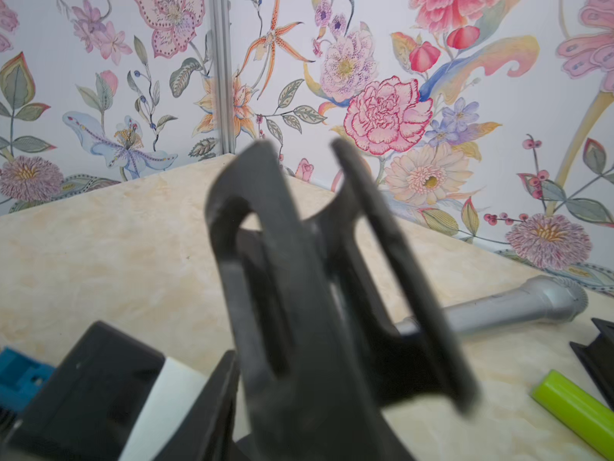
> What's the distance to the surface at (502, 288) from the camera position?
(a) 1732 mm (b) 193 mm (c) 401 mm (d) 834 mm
(c) 401 mm
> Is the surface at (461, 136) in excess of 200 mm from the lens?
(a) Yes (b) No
(a) Yes
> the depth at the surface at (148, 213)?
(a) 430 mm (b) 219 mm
(a) 430 mm
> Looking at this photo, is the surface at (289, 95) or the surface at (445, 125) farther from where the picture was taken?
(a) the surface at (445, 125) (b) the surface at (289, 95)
(b) the surface at (289, 95)
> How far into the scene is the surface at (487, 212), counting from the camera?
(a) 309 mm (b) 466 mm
(b) 466 mm
